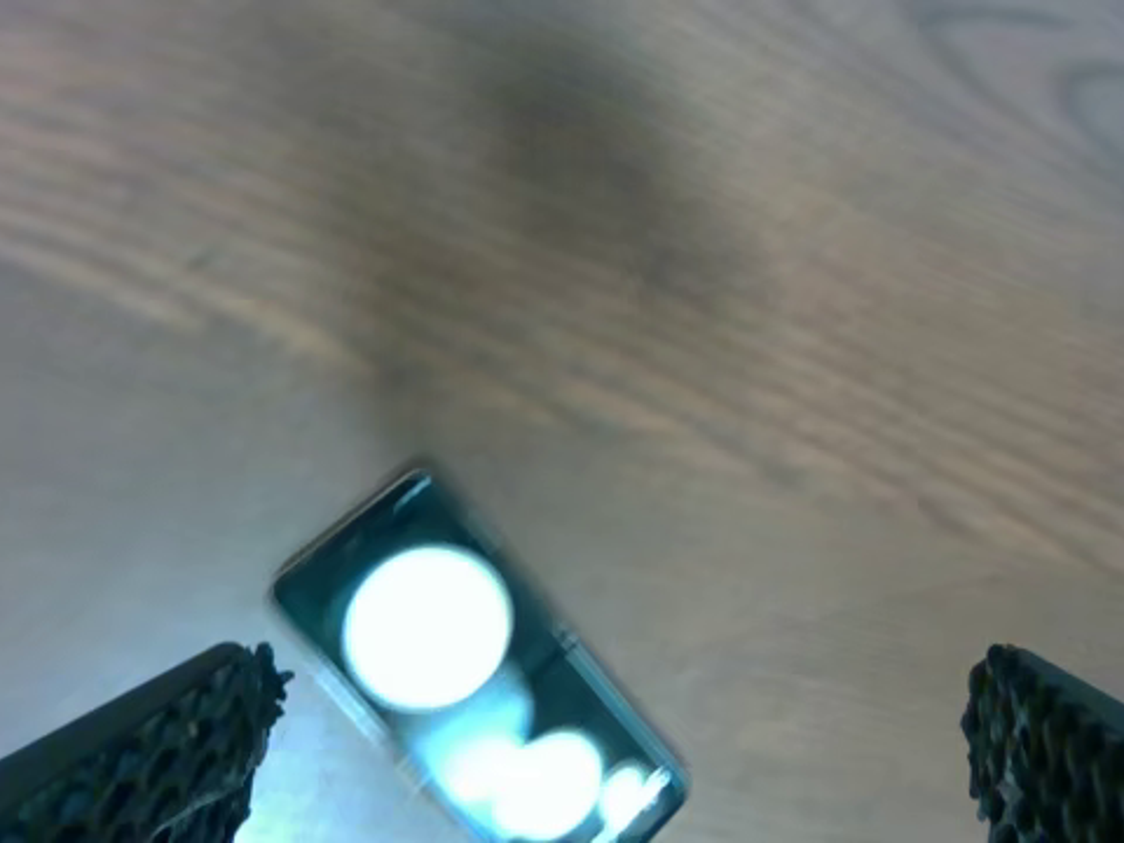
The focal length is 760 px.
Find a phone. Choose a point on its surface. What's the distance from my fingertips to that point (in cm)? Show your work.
Where the fingertips would meet: at (617, 691), depth ≈ 9.5 cm
Phone: at (434, 631), depth ≈ 27.0 cm
Ahead = object depth − fingertip depth = 27.0 − 9.5 = 17.5 cm
Right of the fingertips ≈ -6.7 cm
Down from the fingertips ≈ 4.1 cm
Straight-line distance = √(ahead² + right² + down²) = √(17.5² + (-6.7)² + 4.1²) = 19.2 cm
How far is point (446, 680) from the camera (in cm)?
27.0
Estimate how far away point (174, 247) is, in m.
0.265
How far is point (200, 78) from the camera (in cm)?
27.5
